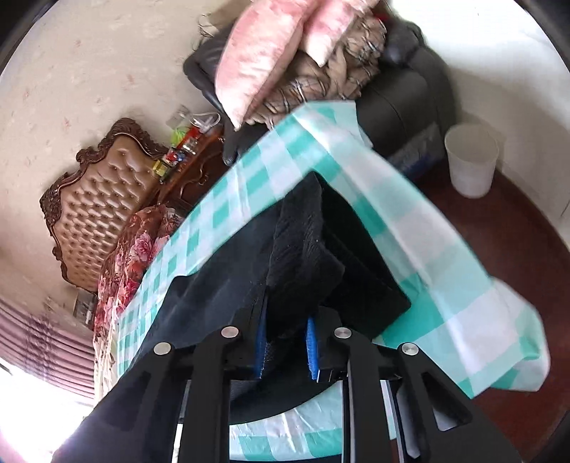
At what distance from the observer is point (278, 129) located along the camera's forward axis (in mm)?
461

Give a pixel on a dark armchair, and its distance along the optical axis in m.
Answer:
(402, 103), 0.506 m

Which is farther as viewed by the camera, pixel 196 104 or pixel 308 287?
pixel 196 104

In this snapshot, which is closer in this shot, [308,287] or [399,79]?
[308,287]

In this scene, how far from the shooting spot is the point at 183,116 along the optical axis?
45.46 inches

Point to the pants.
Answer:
(306, 249)

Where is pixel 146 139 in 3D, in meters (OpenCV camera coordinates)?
(-0.920, -0.637, 1.126)

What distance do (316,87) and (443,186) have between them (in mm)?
638

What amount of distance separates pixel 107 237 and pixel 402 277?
6.944 ft

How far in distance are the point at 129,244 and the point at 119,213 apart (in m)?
0.444

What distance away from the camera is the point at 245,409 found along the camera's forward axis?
19.1cm

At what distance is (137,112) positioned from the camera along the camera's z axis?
1.004 m

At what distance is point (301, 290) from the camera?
0.332 ft

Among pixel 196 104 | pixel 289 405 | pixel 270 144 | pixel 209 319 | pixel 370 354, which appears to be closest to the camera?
pixel 370 354

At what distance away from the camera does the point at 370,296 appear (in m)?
0.151

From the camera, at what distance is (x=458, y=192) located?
67.5 cm

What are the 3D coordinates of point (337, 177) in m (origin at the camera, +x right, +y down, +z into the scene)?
(0.065, -0.076, 0.273)

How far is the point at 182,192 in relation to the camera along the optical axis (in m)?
1.083

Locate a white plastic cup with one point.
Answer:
(470, 160)

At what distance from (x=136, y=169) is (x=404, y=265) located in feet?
5.254
